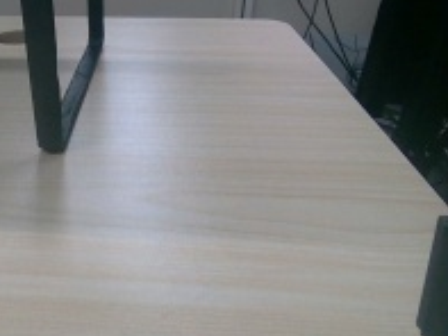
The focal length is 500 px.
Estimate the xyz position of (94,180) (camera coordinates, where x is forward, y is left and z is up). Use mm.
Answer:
(242, 65, -6)

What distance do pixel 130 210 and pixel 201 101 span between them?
14.1cm

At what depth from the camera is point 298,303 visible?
0.183 m

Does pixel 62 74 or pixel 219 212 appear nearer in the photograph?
pixel 219 212

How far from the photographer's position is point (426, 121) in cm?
136.3

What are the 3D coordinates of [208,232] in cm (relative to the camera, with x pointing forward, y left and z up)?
(21.5, 0.7, -2.8)

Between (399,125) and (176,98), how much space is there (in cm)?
114.9

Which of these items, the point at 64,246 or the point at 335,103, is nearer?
the point at 64,246

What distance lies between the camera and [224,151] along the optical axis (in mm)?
284

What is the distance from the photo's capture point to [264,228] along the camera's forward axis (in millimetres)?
222

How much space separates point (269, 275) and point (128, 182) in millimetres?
87

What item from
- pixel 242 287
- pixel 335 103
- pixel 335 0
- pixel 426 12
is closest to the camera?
pixel 242 287

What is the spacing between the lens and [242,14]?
5.431 feet

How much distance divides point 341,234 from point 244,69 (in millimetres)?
221

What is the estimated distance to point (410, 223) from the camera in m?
0.238

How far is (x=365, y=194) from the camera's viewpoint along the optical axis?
0.257 m

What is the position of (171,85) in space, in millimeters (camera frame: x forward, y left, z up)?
(368, 39, 61)

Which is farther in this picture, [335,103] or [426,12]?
[426,12]

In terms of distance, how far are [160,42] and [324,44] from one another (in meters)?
1.350

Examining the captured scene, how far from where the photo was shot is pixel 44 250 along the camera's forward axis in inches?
7.47

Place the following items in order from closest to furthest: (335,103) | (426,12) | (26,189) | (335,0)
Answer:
(26,189)
(335,103)
(426,12)
(335,0)

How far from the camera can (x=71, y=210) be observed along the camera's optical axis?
217 millimetres
